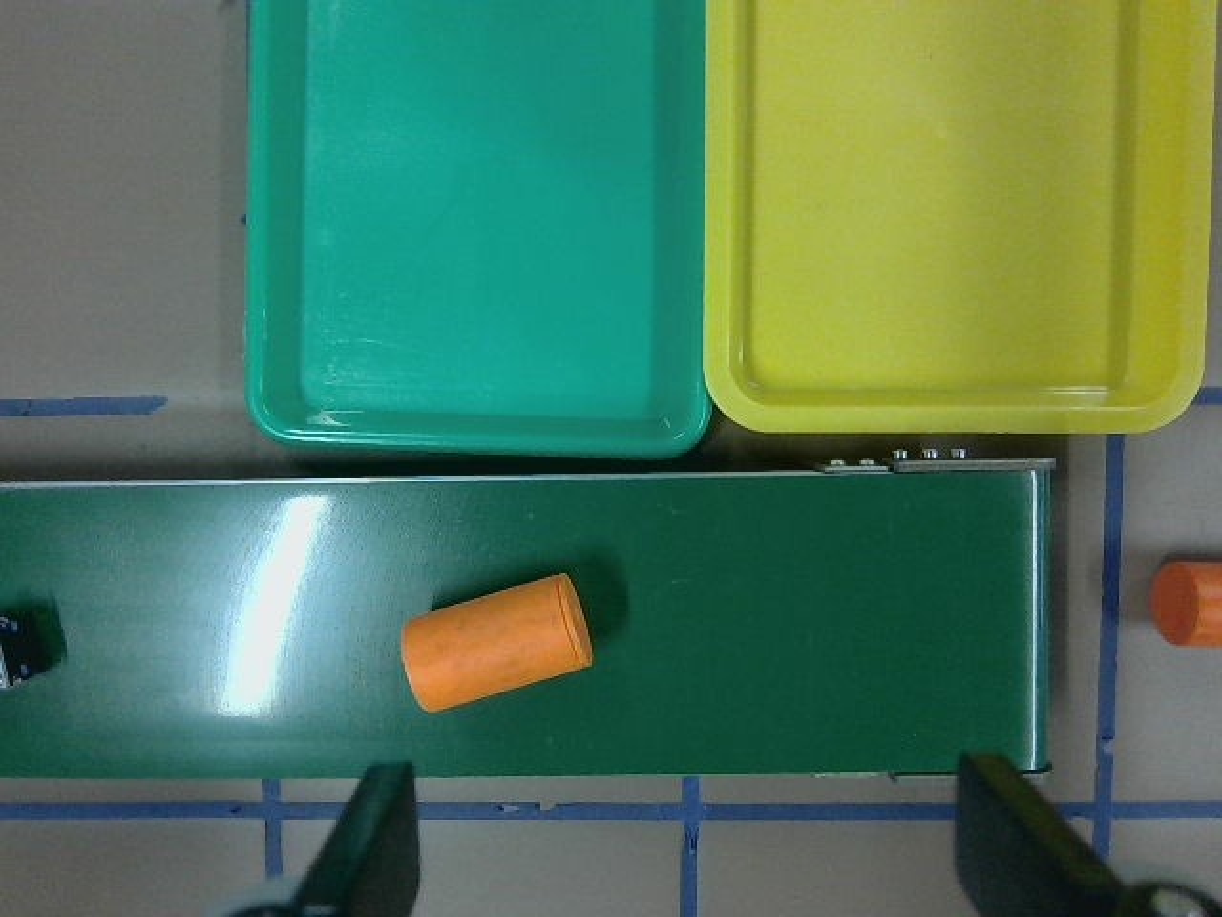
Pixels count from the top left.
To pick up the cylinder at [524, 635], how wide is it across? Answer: Roughly 4.5 cm.
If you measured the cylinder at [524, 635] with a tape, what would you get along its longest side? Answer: Roughly 8.9 cm.
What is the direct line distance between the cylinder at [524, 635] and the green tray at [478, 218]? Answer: Roughly 23.4 cm.
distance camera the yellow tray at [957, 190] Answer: Roughly 49.3 cm.
